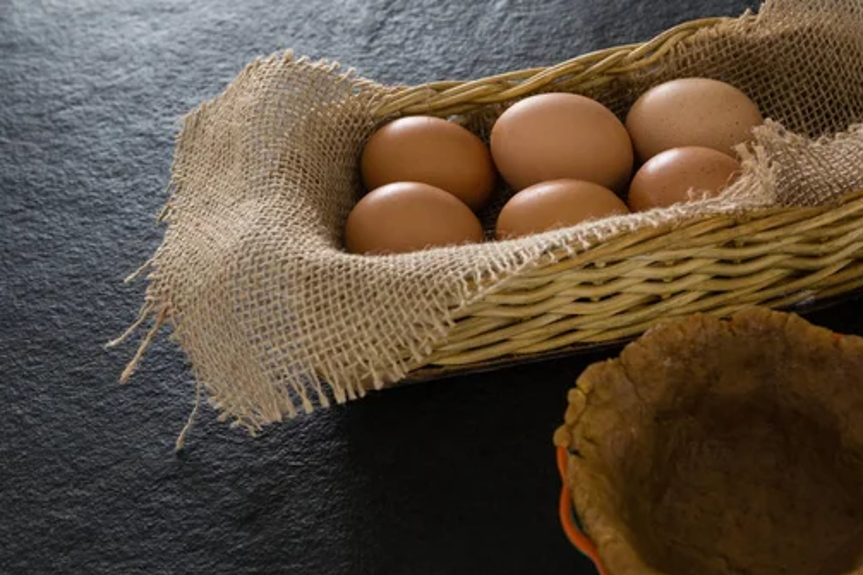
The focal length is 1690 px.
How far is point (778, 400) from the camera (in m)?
0.59
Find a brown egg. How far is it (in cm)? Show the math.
Position in the image: (561, 143)
Edges: (491, 136), (632, 148)
Size in the image = √((632 - 491)² + (148 - 136)²) = 142 px
Physical size ≈ 5.8 cm
Depth = focal length × physical size / size in the image = 1690 × 5.8 / 142 = 69.0 cm
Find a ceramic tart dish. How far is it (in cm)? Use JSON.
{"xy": [754, 479], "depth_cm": 59.9}
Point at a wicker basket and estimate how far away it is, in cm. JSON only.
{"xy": [690, 246], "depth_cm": 61.5}
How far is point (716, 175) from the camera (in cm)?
66.6
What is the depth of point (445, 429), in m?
0.67
